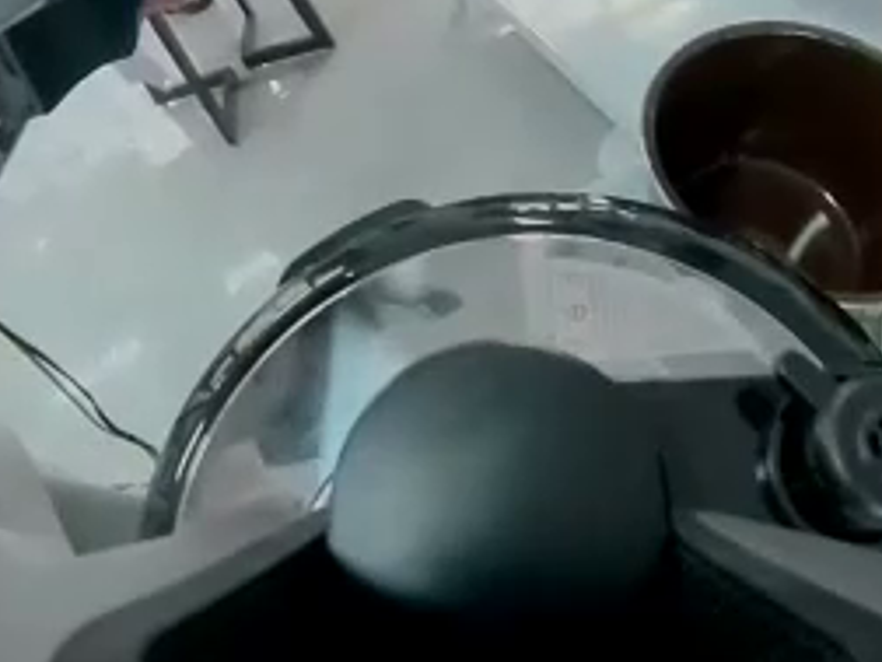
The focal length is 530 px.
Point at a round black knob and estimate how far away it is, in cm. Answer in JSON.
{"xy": [488, 474], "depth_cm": 9.5}
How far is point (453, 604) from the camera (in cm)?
8.7
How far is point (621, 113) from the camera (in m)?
1.131
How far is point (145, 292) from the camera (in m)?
1.262
